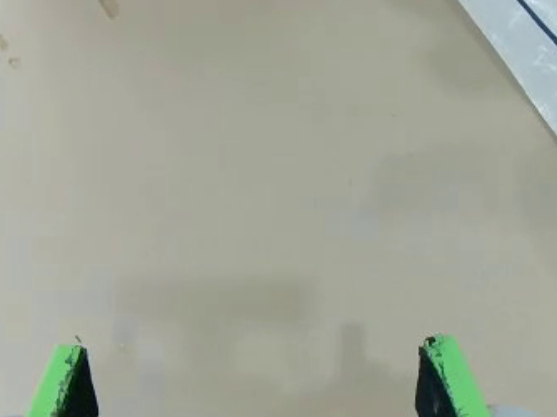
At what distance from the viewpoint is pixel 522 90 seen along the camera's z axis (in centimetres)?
24.3

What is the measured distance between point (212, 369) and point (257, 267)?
4.8 cm

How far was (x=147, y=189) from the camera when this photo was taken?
259mm

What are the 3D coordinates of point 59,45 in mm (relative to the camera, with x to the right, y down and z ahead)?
(-106, -78, 270)

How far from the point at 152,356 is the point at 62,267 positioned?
5.8cm

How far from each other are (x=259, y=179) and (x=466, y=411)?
0.531ft

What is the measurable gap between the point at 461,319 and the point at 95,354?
15.9 cm

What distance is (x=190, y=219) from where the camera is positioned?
0.256 metres

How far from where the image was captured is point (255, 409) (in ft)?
0.809

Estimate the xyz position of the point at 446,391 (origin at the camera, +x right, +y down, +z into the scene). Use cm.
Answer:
(3.4, 3.7, 11.5)

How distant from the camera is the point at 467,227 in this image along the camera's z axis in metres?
0.242

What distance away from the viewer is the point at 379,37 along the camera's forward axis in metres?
0.252

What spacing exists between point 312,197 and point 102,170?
9.5cm

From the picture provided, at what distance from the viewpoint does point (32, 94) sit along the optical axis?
270 millimetres

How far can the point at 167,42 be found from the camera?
0.865 feet

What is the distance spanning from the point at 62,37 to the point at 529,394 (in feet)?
0.881

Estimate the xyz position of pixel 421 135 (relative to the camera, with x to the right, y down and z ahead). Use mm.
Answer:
(60, -30, 247)

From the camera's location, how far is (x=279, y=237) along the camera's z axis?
0.251 metres
